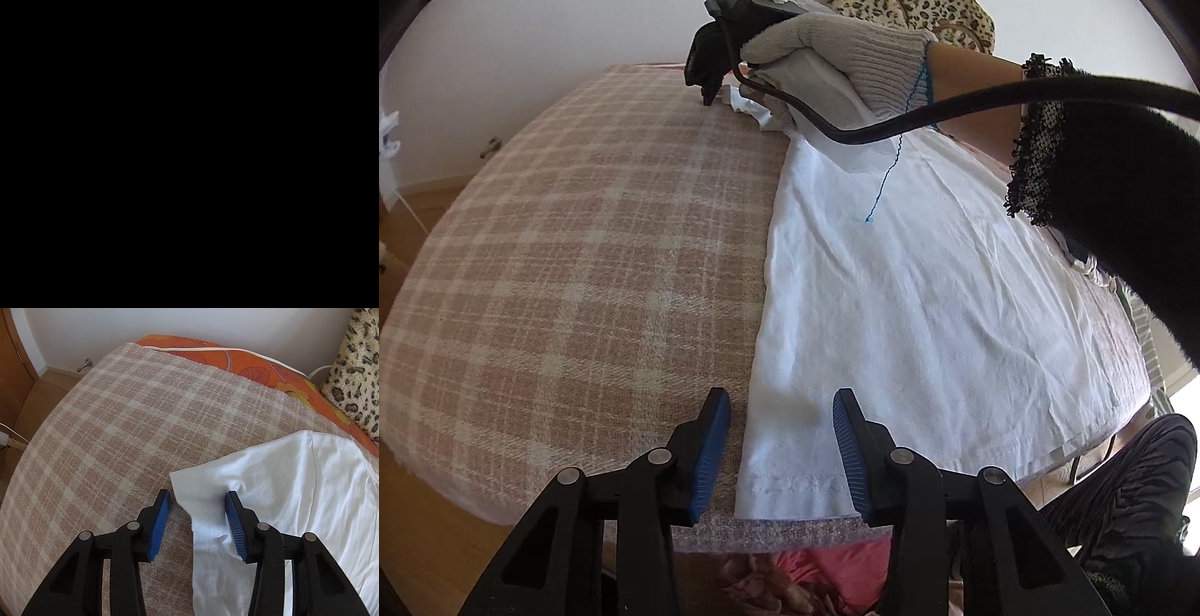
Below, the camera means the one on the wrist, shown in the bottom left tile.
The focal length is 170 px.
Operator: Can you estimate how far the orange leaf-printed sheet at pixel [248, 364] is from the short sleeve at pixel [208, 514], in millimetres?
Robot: 220 mm
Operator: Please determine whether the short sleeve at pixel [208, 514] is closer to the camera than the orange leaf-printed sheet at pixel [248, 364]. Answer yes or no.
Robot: Yes
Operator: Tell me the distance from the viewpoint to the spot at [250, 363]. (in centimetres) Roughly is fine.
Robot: 21 cm
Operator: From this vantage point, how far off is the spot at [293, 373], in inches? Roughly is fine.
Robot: 8 in
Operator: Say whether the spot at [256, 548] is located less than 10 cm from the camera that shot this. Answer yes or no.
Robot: Yes
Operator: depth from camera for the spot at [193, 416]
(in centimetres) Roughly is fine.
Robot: 16 cm
